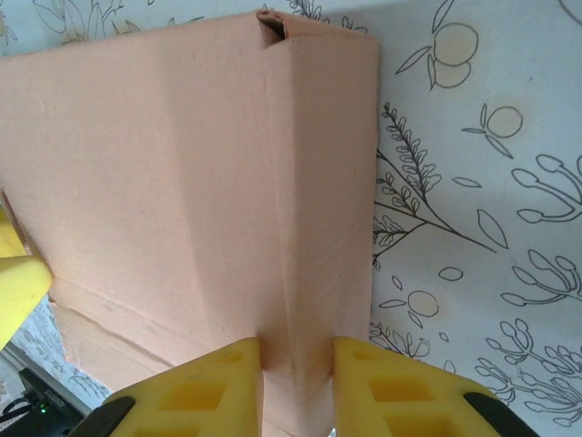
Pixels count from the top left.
[request] From where this photo was taken, how far away is the doubled side wall at column 318, row 182, in cm? Just the number.
[reply] 7.4
[request] From where this photo was taken, how far away is point column 383, row 316, in cm? Just the number.
[reply] 11.6
[request] From where this photo was taken, how far away is point column 180, row 195, in cm? Just the number.
[reply] 9.1
[request] From where this photo was taken, how far away is point column 161, row 293, in cm? Just the number.
[reply] 11.5
